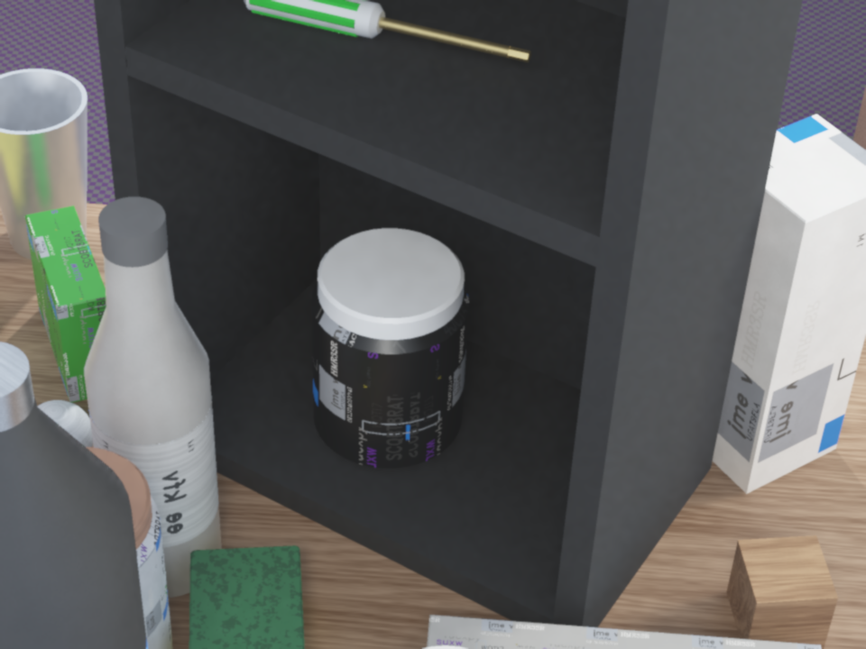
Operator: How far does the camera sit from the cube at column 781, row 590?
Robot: 91 cm
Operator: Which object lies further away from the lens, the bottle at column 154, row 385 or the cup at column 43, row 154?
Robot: The cup
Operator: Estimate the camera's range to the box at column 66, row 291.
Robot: 101 cm
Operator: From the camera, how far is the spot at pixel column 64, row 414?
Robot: 99 cm
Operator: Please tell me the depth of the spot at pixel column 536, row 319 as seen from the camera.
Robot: 104 cm
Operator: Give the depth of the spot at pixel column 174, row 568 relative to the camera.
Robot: 93 cm
